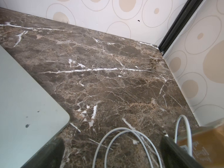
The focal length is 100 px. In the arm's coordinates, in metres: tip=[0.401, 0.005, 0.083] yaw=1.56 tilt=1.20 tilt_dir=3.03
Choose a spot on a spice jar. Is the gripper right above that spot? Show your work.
Spice jar: at (223, 143)
Where the gripper would land: (100, 155)
Error right in the image ≈ 0.130 m
Error up in the image ≈ 0.005 m
Image right, in the arm's axes = (cos(yaw), sin(yaw)) = (cos(1.56), sin(1.56)) = (0.011, 1.000)
Image up, in the arm's axes = (-sin(yaw), cos(yaw)) = (-1.000, 0.011)
Move = error right · image right + error up · image up = 0.130 · (0.011, 1.000) + 0.005 · (-1.000, 0.011) = (-0.004, 0.130) m
Goal = tip + move = (0.401, 0.005) + (-0.004, 0.130) = (0.397, 0.135) m
Length of the move = √((-0.004)² + 0.130²) = 0.130 m
Lined up (within 0.02 m)? 0.130 ≥ 0.02, so no
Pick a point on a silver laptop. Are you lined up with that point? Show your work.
Silver laptop: at (8, 97)
Where the gripper would land: (100, 155)
Error right in the image ≈ -0.147 m
Error up in the image ≈ 0.058 m
Image right, in the arm's axes = (cos(yaw), sin(yaw)) = (cos(1.56), sin(1.56)) = (0.011, 1.000)
Image up, in the arm's axes = (-sin(yaw), cos(yaw)) = (-1.000, 0.011)
Move = error right · image right + error up · image up = -0.147 · (0.011, 1.000) + 0.058 · (-1.000, 0.011) = (-0.060, -0.146) m
Goal = tip + move = (0.401, 0.005) + (-0.060, -0.146) = (0.341, -0.141) m
Length of the move = √((-0.060)² + (-0.146)²) = 0.158 m
Lined up (within 0.02 m)? 0.158 ≥ 0.02, so no
